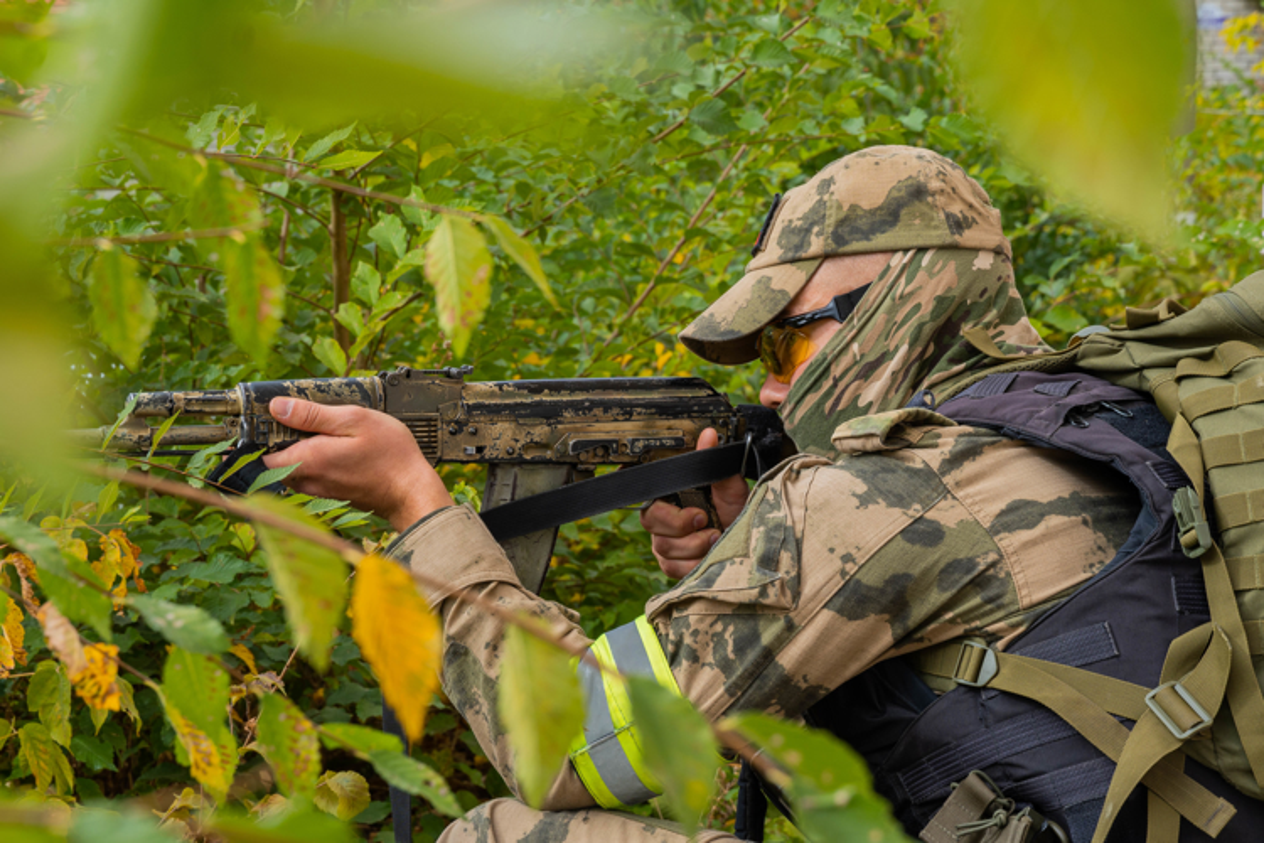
Distance (the assault rifle seen at (503, 437), the point at (1131, 86)):
93 centimeters.
line length the jacket sleeve seen at (479, 631) to the yellow-tinted sunglasses seen at (794, 341):
40 centimeters.
farther object (the camouflage jacket | the assault rifle seen at (503, 437)):
The assault rifle.
the yellow-tinted sunglasses depth value:
130 centimeters.
the camouflage cap seen at (846, 228)–the camouflage jacket seen at (823, 572) distance:
36 centimeters.
point-to-point distance the point at (285, 365)–the point at (1084, 427):
77 centimeters.
depth of the camouflage cap:
125 centimeters.
camera-to-jacket sleeve seen at (479, 631) distance:
114 centimeters.
